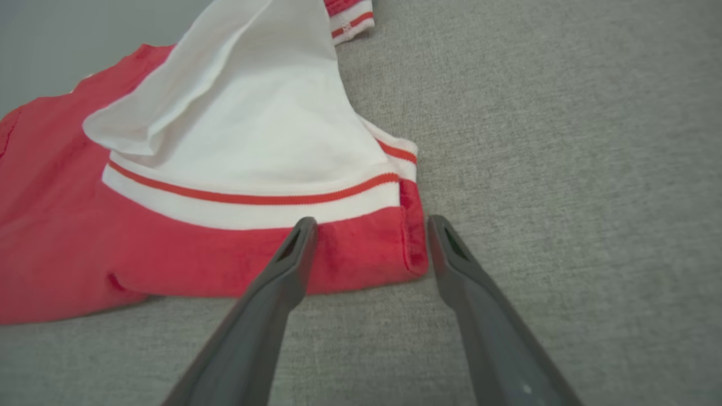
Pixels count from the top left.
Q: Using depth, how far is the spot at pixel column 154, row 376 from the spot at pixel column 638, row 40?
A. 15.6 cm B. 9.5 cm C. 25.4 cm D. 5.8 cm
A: C
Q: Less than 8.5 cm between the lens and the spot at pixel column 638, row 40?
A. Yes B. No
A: B
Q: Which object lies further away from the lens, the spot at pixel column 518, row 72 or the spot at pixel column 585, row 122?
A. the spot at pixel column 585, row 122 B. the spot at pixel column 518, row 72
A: B
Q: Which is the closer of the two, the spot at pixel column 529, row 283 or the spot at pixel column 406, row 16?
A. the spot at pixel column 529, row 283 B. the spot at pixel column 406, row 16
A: A
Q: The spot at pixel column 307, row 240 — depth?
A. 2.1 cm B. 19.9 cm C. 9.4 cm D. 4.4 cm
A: C
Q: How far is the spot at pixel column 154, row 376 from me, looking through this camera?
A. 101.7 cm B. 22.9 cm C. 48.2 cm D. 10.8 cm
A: D
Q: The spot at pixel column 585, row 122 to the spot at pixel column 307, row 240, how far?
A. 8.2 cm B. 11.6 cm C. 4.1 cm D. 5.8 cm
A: B
